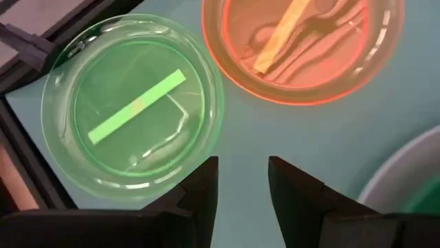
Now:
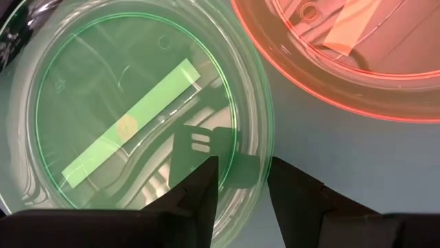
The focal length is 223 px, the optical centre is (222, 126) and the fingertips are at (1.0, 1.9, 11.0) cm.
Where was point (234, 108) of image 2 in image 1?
[203, 97]
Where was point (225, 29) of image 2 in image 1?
[203, 57]
